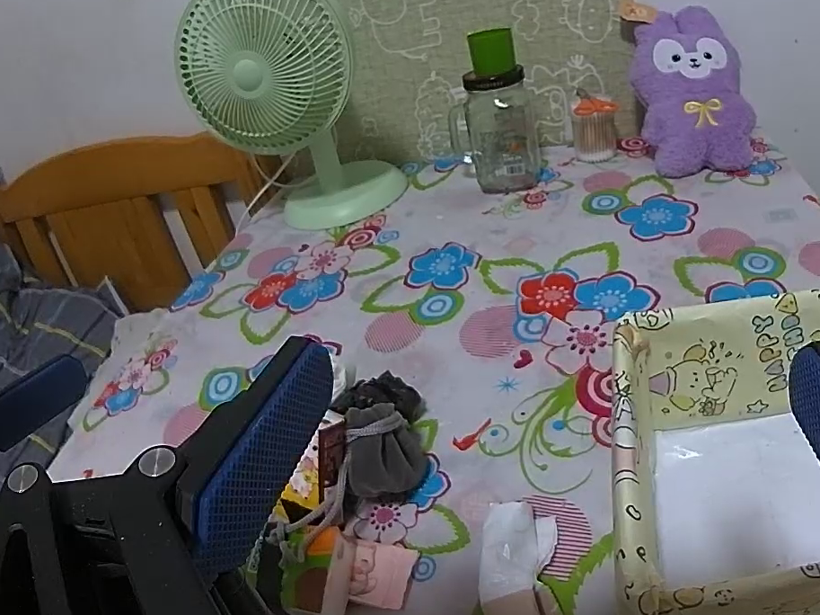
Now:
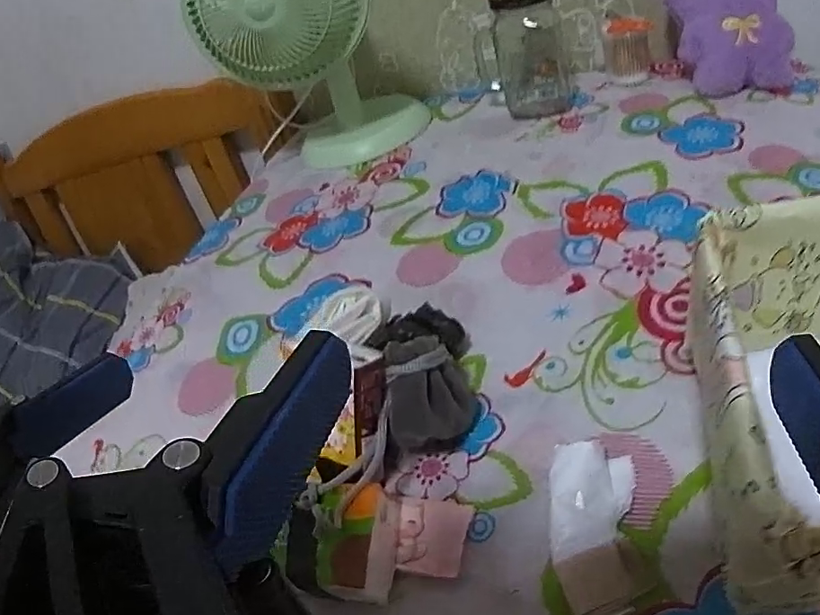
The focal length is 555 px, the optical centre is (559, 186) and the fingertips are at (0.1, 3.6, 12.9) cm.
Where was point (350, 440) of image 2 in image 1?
[315, 488]
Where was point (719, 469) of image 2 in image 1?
[614, 536]
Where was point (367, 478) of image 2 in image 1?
[328, 522]
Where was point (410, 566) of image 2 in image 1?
[361, 598]
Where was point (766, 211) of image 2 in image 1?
[678, 315]
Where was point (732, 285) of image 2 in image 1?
[647, 376]
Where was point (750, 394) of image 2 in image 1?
[640, 475]
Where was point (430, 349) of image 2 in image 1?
[386, 415]
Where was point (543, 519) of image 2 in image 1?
[475, 566]
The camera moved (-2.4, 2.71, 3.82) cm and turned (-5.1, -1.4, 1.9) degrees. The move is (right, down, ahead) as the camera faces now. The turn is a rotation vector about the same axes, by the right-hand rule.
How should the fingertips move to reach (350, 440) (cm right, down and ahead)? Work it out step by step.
Same point in image 1: (315, 488)
Lens distortion: too large to triangulate
Depth: about 23.0 cm
Right of the camera: about -9.9 cm
Down from the camera: about 12.0 cm
From the fingertips = (right, down, depth) - fingertips = (-9.9, 12.0, 23.0) - (0.1, 3.6, 12.9) = (-10.0, 8.4, 10.1) cm
Between the fingers? no
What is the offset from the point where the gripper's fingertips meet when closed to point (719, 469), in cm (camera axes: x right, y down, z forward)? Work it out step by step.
Same point in image 1: (614, 536)
Lens distortion: too large to triangulate
Depth: about 17.8 cm
Right of the camera: about 5.9 cm
Down from the camera: about 10.3 cm
From the fingertips = (right, down, depth) - fingertips = (5.9, 10.3, 17.8) - (0.1, 3.6, 12.9) = (5.8, 6.7, 4.9) cm
Between the fingers? no
